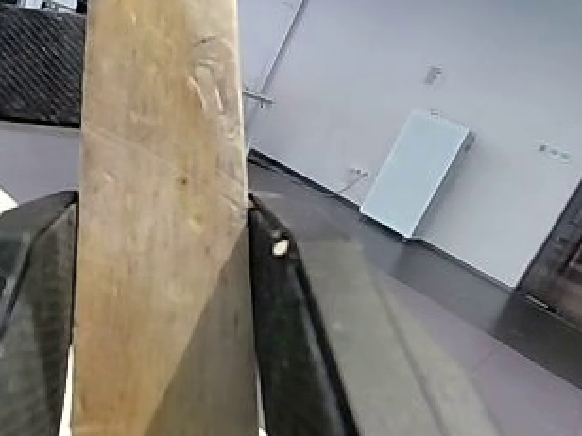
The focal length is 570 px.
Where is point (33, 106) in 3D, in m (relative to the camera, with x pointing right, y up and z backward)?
(-0.059, 0.026, -0.122)

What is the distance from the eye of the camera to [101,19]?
0.097 metres

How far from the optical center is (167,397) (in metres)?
0.086

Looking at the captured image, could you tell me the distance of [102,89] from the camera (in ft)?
0.309

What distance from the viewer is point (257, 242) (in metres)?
0.091

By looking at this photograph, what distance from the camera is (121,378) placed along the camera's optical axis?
0.280 feet

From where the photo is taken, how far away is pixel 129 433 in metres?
0.084

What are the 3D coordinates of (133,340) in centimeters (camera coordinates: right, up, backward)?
(-2.4, -1.9, -8.7)

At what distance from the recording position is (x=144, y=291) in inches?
3.48

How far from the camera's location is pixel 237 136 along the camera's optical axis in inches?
3.80

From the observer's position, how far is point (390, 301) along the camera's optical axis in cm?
7.1
